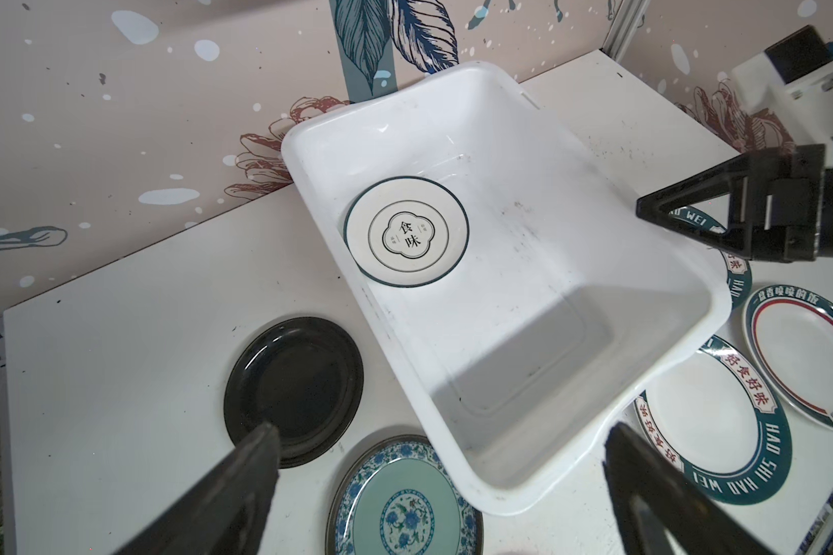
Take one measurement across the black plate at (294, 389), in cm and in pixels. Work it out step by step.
True size ≈ 15.0 cm
Edge pixels: (237, 360), (353, 417)
Size in pixels = √((353 − 237)² + (417 − 360)²) = 129 px
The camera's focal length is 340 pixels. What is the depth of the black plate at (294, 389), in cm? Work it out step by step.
Distance = focal length × true size / size in pixels = 340 × 15.0 / 129 = 39.5 cm
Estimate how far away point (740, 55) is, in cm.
63.4
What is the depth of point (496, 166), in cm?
55.0
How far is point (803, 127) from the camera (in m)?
0.230
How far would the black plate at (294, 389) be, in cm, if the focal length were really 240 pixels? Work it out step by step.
Distance = focal length × true size / size in pixels = 240 × 15.0 / 129 = 27.9 cm
